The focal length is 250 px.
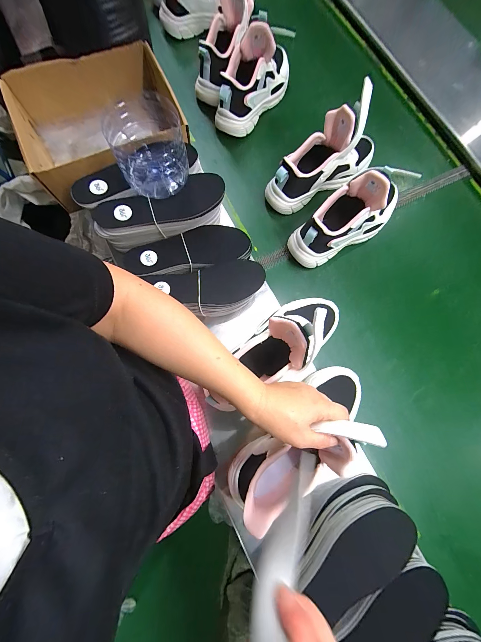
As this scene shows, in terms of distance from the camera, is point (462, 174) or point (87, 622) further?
point (462, 174)

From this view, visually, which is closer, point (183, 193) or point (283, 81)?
point (183, 193)

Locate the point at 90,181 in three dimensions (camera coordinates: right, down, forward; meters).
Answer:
(-0.237, -0.220, 0.402)

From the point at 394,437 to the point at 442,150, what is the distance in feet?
2.149

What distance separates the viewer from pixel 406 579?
0.334 m

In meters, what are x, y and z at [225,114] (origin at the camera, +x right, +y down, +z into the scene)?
(-0.031, -0.428, 0.527)

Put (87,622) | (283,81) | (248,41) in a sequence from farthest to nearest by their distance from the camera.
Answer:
(283,81) > (248,41) > (87,622)

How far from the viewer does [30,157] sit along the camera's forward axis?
0.414 metres

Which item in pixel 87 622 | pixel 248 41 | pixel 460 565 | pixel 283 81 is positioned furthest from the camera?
pixel 283 81

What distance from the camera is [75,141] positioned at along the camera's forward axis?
1.629 feet

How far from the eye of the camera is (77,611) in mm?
133

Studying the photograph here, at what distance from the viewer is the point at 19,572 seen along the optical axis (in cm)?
11.9

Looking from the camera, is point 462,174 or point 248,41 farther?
point 462,174

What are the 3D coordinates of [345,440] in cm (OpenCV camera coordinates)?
(11.8, 13.5, 28.7)

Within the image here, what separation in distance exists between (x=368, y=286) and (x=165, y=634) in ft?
5.532

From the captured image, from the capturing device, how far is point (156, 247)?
0.429 m

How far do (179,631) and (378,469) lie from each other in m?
1.404

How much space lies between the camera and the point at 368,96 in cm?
40.5

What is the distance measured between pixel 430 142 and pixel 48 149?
83.0 cm

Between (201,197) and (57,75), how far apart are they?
1.148 feet

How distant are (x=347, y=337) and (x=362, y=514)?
0.277 metres

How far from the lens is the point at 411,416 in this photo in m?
0.467

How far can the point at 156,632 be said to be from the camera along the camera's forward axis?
3.724 feet
